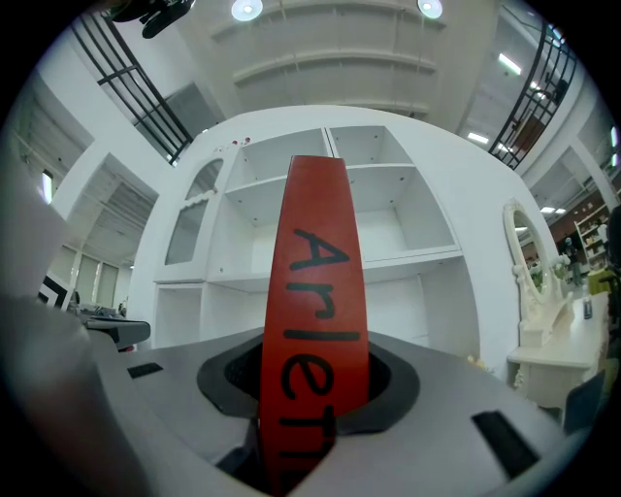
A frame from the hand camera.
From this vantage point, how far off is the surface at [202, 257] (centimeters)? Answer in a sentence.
The surface at [202, 257] is at a depth of 37.5cm.
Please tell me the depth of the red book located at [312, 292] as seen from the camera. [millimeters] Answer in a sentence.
The distance between the lens and the red book located at [312, 292] is 69mm.
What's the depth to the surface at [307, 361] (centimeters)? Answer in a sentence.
The camera is separated from the surface at [307, 361] by 5.8cm.
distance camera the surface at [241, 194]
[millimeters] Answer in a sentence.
The surface at [241, 194] lies at roughly 493mm from the camera.
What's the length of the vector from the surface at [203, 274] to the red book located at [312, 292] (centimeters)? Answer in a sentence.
As the crow flies, the surface at [203, 274] to the red book located at [312, 292] is 41.1cm.
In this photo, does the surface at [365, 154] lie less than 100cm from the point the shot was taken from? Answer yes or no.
yes
